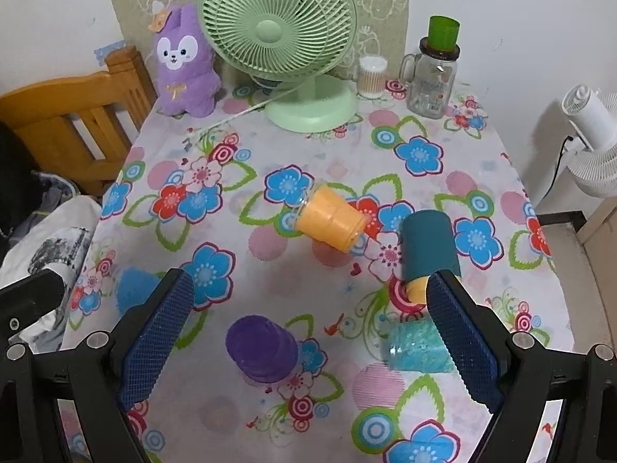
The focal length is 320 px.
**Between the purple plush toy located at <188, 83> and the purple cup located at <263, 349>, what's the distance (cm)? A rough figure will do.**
48 centimetres.

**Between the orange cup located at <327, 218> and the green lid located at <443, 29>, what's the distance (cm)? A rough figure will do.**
36 centimetres.

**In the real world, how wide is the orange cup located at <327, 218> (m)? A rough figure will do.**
0.08 metres.

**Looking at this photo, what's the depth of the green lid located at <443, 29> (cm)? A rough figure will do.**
44 centimetres.

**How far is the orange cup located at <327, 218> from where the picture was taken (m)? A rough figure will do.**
0.38 metres.

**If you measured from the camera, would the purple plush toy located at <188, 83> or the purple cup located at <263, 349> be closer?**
The purple cup.

